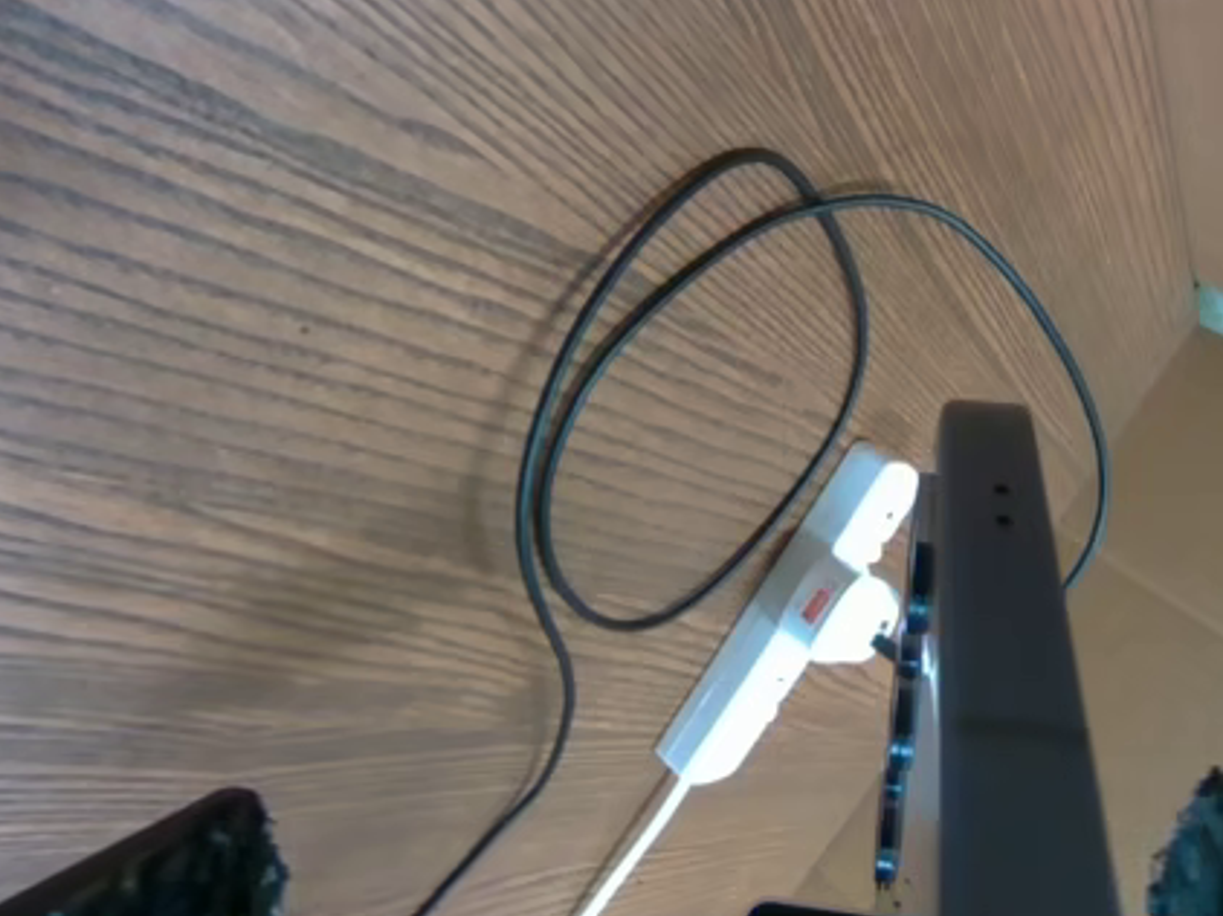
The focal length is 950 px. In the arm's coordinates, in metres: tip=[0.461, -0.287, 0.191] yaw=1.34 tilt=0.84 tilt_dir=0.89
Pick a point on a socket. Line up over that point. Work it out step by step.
Socket: at (789, 624)
Going straight down, the gripper lands at: (64, 189)
Offset right in the picture ≈ 0.199 m
Offset up in the picture ≈ -0.286 m
Picture right, in the arm's axes = (cos(yaw), sin(yaw)) = (cos(1.34), sin(1.34)) = (0.229, 0.973)
Picture up, in the arm's axes = (-sin(yaw), cos(yaw)) = (-0.973, 0.229)
Move = offset right × picture right + offset up × picture up = 0.199 × (0.229, 0.973) + (-0.286) × (-0.973, 0.229) = (0.324, 0.128) m
Goal = tip + move = (0.461, -0.287) + (0.324, 0.128) = (0.785, -0.159) m
Length of the move = √(0.324² + 0.128²) = 0.348 m
Lined up to begin with (within 0.02 m)? 0.348 ≥ 0.02, so no
